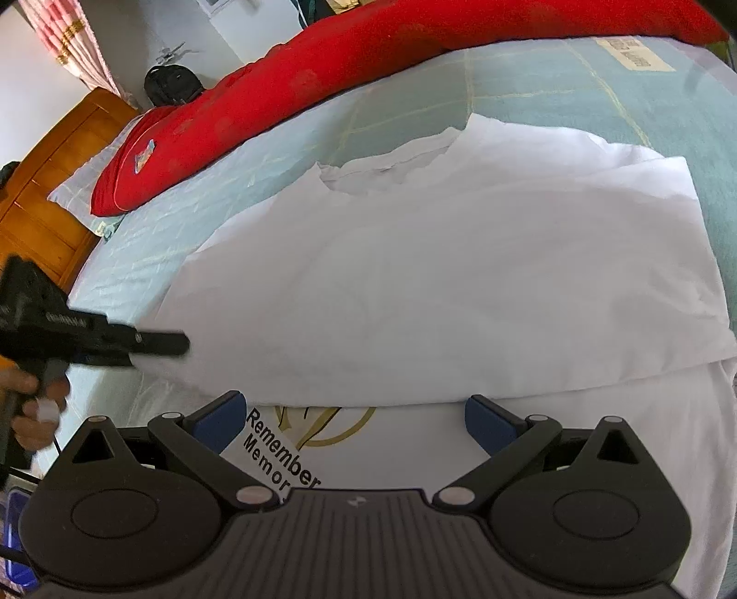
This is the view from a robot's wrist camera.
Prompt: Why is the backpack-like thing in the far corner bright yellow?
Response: It's black, not yellow.

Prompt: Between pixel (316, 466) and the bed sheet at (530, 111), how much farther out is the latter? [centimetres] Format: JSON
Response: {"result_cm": 7.8}

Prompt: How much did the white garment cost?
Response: I can't tell what it cost from a photo.

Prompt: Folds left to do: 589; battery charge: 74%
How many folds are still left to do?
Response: 589 folds

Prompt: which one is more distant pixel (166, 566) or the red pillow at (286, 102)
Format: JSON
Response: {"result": "red pillow at (286, 102)"}

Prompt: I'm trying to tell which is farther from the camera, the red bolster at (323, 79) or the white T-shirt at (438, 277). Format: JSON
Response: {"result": "red bolster"}

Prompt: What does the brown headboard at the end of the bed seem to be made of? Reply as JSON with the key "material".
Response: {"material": "wood"}

